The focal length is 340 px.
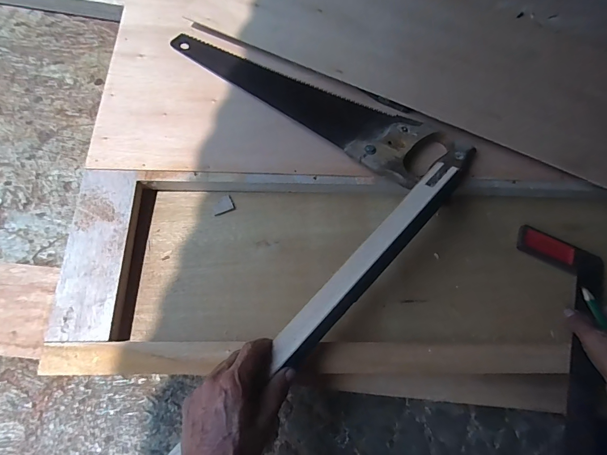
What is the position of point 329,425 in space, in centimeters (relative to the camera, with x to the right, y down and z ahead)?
(3.7, 27.4, 47.6)

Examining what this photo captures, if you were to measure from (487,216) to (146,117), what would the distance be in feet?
1.812

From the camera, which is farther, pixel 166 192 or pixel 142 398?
pixel 166 192

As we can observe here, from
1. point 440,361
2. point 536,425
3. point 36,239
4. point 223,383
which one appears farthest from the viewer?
point 36,239

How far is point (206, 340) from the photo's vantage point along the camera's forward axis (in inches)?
17.82

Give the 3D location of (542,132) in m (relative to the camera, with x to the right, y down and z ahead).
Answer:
(0.388, -0.155, 0.558)

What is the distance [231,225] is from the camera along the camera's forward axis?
1.688ft

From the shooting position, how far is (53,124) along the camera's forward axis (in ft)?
2.012

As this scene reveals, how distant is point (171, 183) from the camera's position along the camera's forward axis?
50.7cm

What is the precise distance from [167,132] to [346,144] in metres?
0.274

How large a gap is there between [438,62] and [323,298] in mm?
435

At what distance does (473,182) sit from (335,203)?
0.213 m

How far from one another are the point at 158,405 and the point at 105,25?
28.35 inches

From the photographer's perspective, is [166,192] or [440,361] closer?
[440,361]

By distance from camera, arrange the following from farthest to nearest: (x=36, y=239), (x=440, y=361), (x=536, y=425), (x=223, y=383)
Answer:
(x=36, y=239) → (x=536, y=425) → (x=440, y=361) → (x=223, y=383)

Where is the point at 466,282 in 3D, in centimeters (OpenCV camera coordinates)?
(24.1, 8.1, 50.7)

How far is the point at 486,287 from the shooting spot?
1.661 feet

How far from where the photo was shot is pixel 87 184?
49.8cm

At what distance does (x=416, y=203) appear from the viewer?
1.441ft

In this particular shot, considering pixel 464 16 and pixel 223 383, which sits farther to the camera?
pixel 464 16

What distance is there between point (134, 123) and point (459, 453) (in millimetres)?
674

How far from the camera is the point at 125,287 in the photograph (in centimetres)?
46.5

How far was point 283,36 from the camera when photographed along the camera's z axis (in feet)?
1.870
